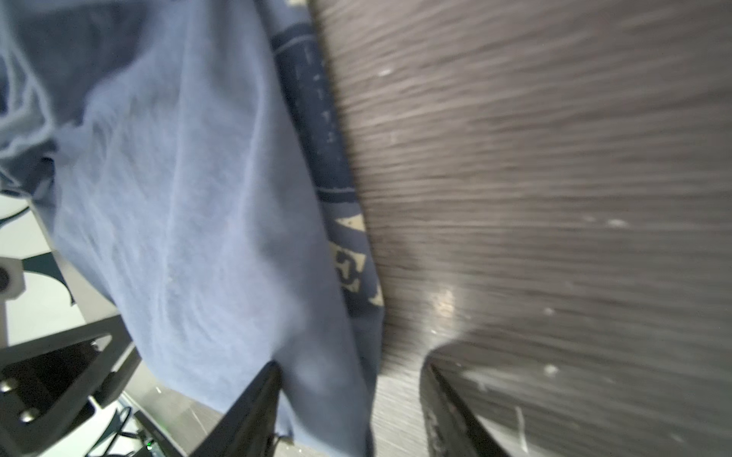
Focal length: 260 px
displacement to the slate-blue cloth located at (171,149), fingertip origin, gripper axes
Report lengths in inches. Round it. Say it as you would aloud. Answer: Two inches left, three inches up, one inch forward
